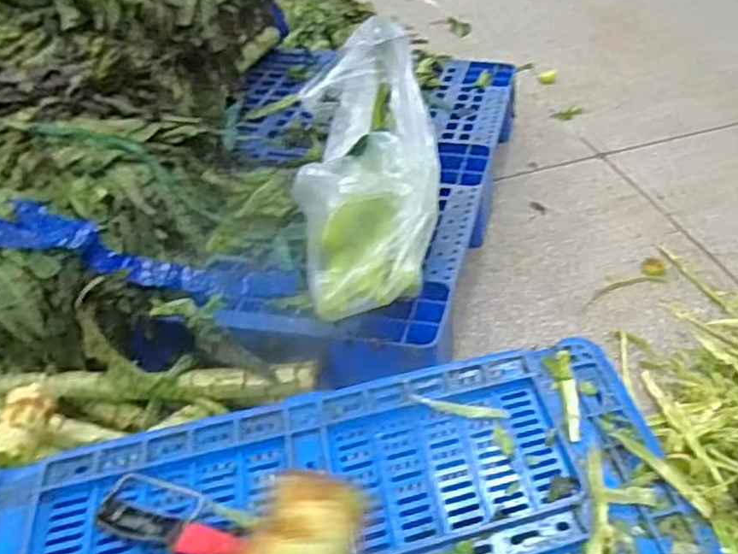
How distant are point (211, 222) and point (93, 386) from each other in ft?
1.059

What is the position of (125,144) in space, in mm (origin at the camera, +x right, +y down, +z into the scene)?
(-383, -216, 1181)

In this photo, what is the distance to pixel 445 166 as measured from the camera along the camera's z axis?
1.316 meters

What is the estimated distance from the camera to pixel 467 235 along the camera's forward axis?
115.3 centimetres

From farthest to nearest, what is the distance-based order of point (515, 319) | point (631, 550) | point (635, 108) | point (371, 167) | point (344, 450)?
point (635, 108), point (515, 319), point (371, 167), point (344, 450), point (631, 550)

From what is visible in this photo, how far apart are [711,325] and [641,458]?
0.706m

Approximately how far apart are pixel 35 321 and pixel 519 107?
1.265 meters

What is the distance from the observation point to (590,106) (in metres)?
1.769

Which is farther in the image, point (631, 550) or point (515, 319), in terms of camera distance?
point (515, 319)

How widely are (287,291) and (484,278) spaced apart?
40.0 centimetres

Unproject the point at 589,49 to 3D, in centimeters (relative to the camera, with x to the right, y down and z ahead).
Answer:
(74.4, -76.7, 217.4)

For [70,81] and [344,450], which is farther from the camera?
[70,81]

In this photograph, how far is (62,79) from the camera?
4.053ft

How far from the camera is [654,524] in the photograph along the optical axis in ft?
1.629

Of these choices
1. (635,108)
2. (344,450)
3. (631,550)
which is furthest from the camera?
(635,108)

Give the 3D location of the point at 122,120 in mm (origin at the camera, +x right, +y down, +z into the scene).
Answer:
(-400, -263, 1221)

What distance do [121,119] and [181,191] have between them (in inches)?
5.98

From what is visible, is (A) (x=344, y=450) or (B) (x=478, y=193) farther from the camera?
(B) (x=478, y=193)

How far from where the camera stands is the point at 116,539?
56.5 centimetres

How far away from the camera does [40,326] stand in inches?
41.06

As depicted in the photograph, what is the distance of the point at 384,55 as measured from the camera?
45.85 inches

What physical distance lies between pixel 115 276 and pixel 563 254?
786 mm

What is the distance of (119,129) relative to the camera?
3.950 feet
